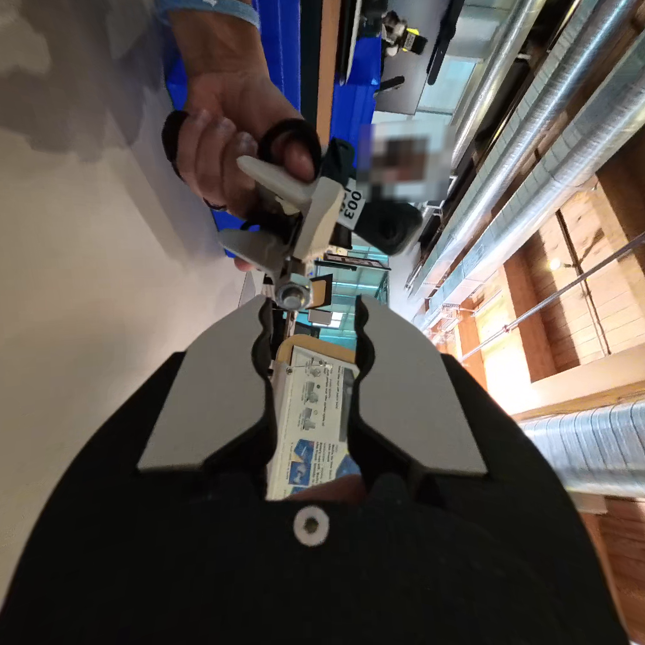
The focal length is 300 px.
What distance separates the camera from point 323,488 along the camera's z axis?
114 mm

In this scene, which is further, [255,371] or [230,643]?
[255,371]

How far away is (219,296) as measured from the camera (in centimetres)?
49.4

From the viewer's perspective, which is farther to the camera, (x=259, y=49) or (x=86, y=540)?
(x=259, y=49)

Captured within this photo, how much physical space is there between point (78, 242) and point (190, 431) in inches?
7.92

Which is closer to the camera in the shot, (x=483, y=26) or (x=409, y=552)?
(x=409, y=552)

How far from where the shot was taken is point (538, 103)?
2.788 m

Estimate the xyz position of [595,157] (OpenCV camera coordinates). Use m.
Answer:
(2.132, -1.300, 2.381)

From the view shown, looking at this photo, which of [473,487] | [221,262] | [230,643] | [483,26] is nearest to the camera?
[230,643]

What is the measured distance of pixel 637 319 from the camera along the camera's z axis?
2474mm

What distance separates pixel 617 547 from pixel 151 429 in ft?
12.323

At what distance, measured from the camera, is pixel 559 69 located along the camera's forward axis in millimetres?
2563

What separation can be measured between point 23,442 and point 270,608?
21.8 cm

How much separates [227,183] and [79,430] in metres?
0.210

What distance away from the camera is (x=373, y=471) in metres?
0.074

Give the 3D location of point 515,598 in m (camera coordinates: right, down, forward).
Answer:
(0.027, 0.039, 0.043)

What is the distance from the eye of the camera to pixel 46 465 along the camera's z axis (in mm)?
191

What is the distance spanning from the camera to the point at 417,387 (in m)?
0.081

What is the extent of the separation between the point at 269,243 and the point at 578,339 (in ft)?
12.338

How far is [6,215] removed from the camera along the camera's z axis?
0.148 m

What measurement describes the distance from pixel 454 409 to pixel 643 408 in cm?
223.6

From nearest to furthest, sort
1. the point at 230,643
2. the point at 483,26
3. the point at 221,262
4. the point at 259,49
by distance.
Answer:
the point at 230,643
the point at 259,49
the point at 221,262
the point at 483,26

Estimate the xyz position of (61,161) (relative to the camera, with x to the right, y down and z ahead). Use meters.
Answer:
(-0.160, -0.098, 0.176)
